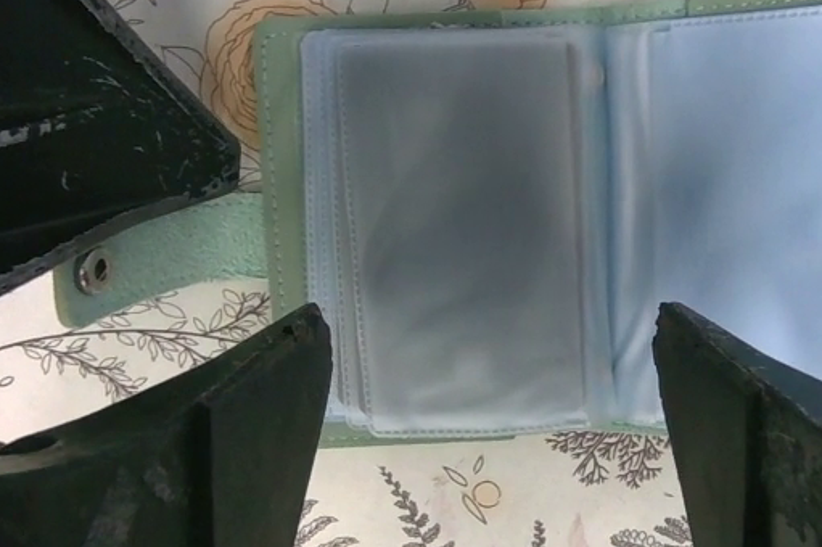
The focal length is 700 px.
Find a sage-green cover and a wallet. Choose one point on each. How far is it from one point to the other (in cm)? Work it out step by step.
Sage-green cover: at (201, 250), depth ~ 16.7 cm
Wallet: at (547, 169), depth ~ 16.0 cm
Gap in the image plane ~ 8.5 cm
Depth gap = 16.7 - 16.0 = 0.7 cm
Distance = sqrt(gap in the image plane**2 + depth gap**2) = sqrt(8.5**2 + 0.7**2) = 8.5 cm
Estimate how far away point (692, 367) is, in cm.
12.1
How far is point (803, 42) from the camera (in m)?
0.150
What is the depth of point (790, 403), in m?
0.089
